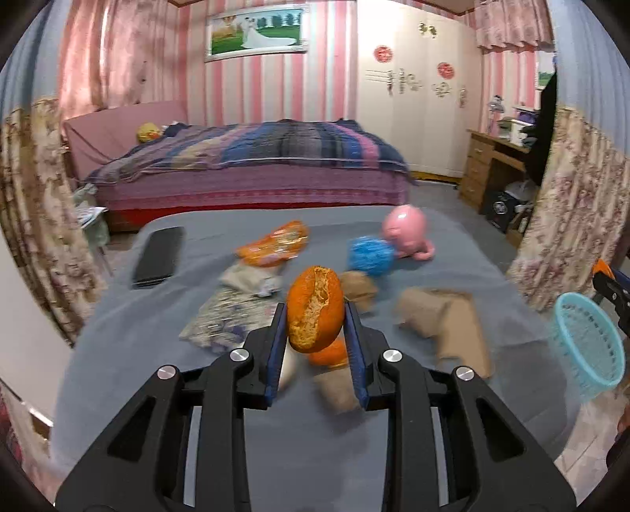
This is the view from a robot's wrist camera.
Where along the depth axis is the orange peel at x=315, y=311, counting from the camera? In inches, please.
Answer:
4.1 in.
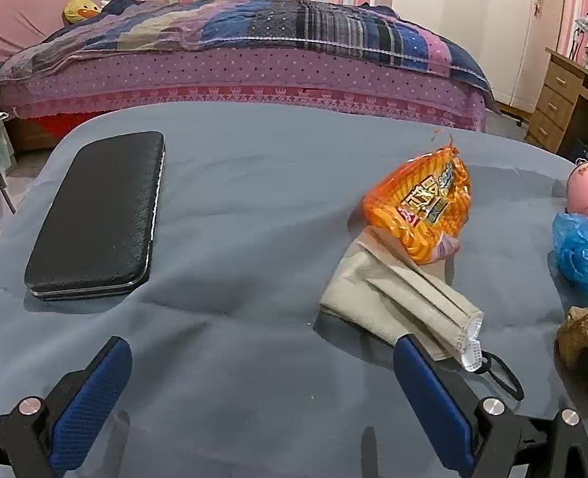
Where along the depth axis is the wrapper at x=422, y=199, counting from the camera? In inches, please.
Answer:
8.6 in.
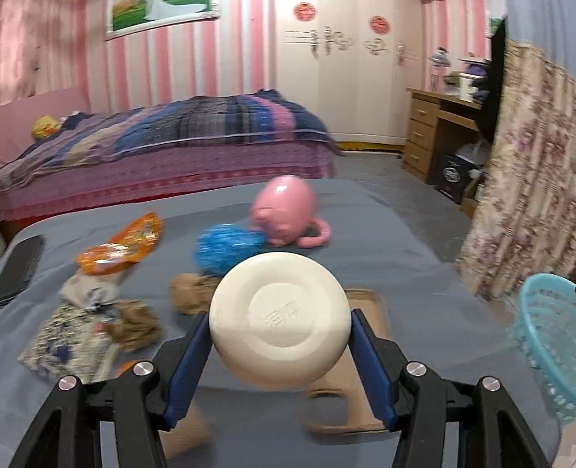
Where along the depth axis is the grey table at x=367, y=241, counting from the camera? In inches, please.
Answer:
14.1 in.
